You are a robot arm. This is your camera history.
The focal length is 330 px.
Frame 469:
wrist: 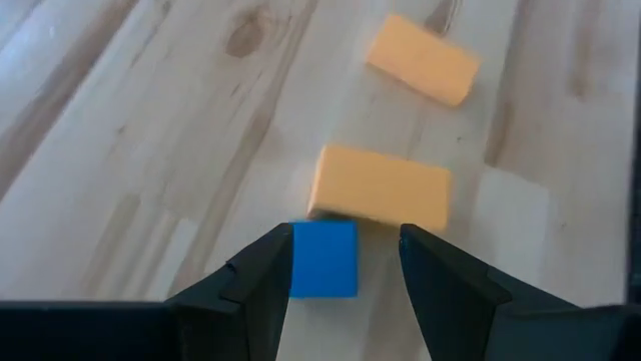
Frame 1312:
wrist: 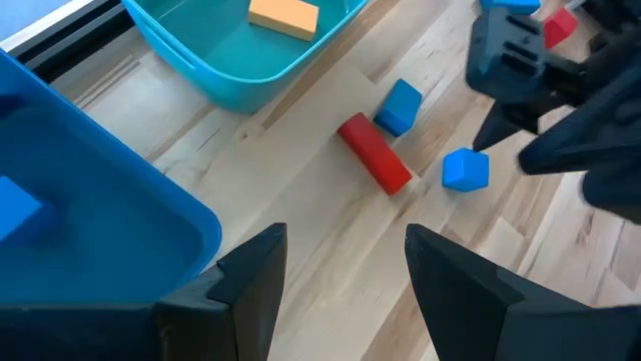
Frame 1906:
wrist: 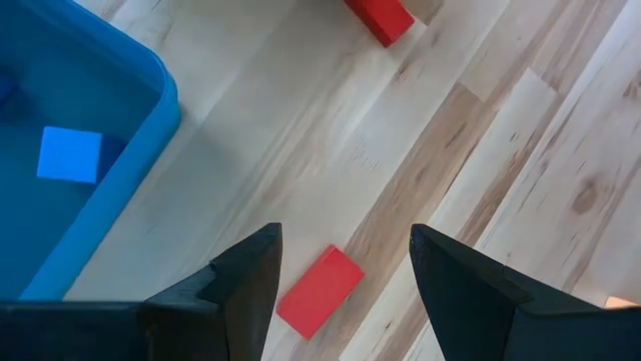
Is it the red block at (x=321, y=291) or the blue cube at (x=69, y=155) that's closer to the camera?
Of the red block at (x=321, y=291) and the blue cube at (x=69, y=155), the camera is closer to the blue cube.
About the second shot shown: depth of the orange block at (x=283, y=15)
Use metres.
The distance between the lens and the orange block at (x=283, y=15) is 0.287 meters.
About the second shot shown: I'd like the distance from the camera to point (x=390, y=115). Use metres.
From where the picture was taken, point (x=390, y=115) is about 0.291 meters away.
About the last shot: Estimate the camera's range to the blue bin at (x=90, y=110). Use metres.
The depth of the blue bin at (x=90, y=110) is 0.211 meters.
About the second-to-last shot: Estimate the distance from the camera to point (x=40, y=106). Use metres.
The depth at point (x=40, y=106) is 0.228 meters.
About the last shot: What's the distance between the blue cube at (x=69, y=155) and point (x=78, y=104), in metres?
Point (x=78, y=104) lies at a distance from the blue cube at (x=69, y=155) of about 0.049 meters.
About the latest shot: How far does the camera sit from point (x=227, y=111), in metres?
The depth at point (x=227, y=111) is 0.226 meters.
